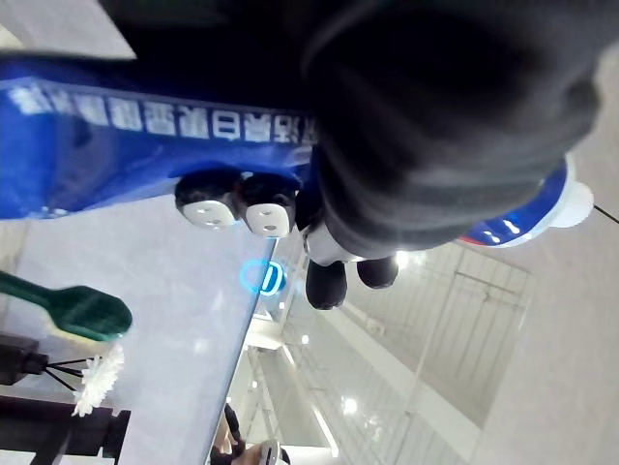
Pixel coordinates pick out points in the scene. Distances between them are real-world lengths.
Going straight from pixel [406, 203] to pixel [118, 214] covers 37.9 cm.
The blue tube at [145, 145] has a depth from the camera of 7.1 cm.
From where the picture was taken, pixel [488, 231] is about 13.9 cm away.
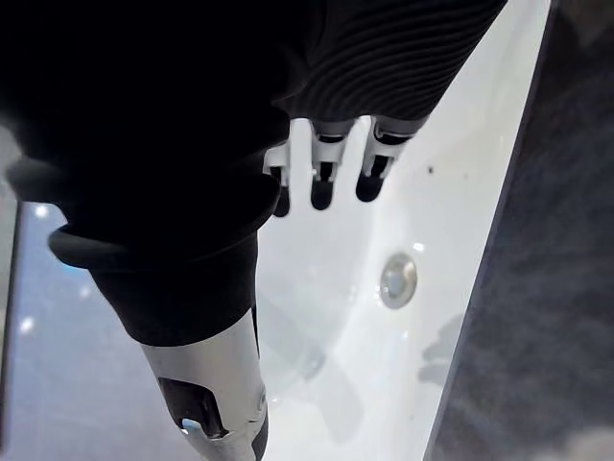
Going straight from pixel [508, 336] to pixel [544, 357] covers 1.6 cm.
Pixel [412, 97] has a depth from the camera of 8.3 cm.
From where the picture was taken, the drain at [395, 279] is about 28.6 cm away.
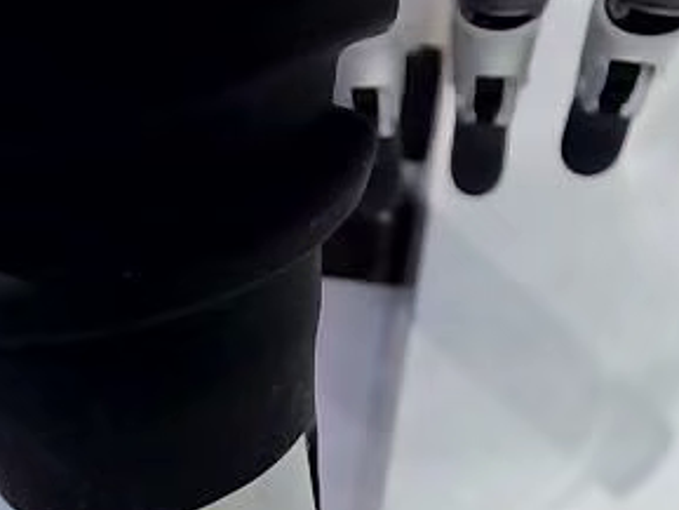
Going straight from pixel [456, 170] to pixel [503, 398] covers 14.6 cm.
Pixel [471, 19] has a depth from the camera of 13.0 cm.
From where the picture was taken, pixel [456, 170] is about 17.7 cm away.
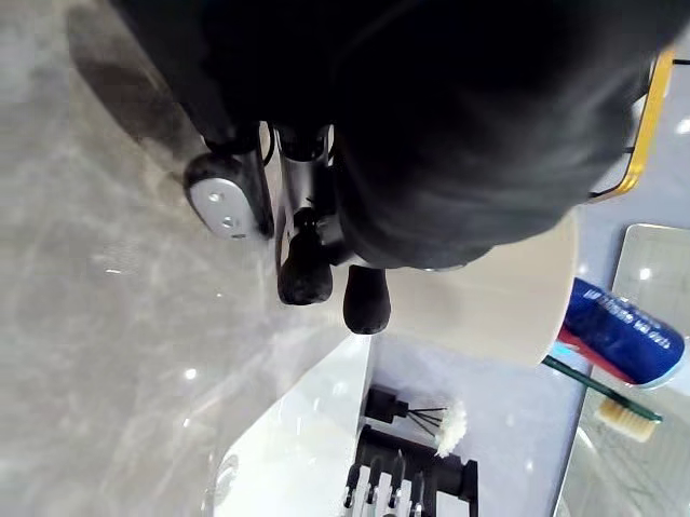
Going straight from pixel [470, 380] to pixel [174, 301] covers 47.5 cm.
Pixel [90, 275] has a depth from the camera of 6.1 cm.
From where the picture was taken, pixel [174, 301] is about 8.3 cm away.
